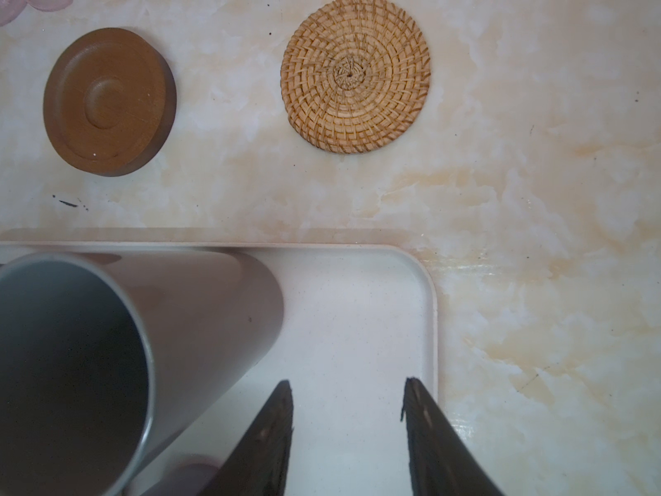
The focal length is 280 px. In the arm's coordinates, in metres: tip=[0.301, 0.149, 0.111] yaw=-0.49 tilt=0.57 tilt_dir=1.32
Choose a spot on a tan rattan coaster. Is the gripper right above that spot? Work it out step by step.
Tan rattan coaster: pixel (356, 73)
Going straight down, the gripper lands at: (365, 328)
Gap right in the picture ≈ -0.004 m
Gap up in the picture ≈ 0.167 m
Picture right, in the arm's axes = (cos(yaw), sin(yaw)) = (cos(-0.49), sin(-0.49)) = (0.882, -0.471)
Picture up, in the arm's axes = (-sin(yaw), cos(yaw)) = (0.471, 0.882)
Move = gap right * picture right + gap up * picture up = -0.004 * (0.882, -0.471) + 0.167 * (0.471, 0.882) = (0.075, 0.149) m
New position = tip + move = (0.301, 0.149) + (0.075, 0.149) = (0.376, 0.298) m
Length of the move = sqrt(0.075^2 + 0.149^2) = 0.167 m
Lined up (within 0.02 m)? 0.167 >= 0.02, so no
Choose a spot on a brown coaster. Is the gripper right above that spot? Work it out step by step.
Brown coaster: pixel (110, 85)
Going straight down, the gripper lands at: (365, 328)
Gap right in the picture ≈ -0.201 m
Gap up in the picture ≈ 0.175 m
Picture right, in the arm's axes = (cos(yaw), sin(yaw)) = (cos(-0.49), sin(-0.49)) = (0.882, -0.471)
Picture up, in the arm's axes = (-sin(yaw), cos(yaw)) = (0.471, 0.882)
Move = gap right * picture right + gap up * picture up = -0.201 * (0.882, -0.471) + 0.175 * (0.471, 0.882) = (-0.095, 0.249) m
New position = tip + move = (0.301, 0.149) + (-0.095, 0.249) = (0.206, 0.398) m
Length of the move = sqrt((-0.095)^2 + 0.249^2) = 0.267 m
Lined up (within 0.02 m)? 0.267 >= 0.02, so no
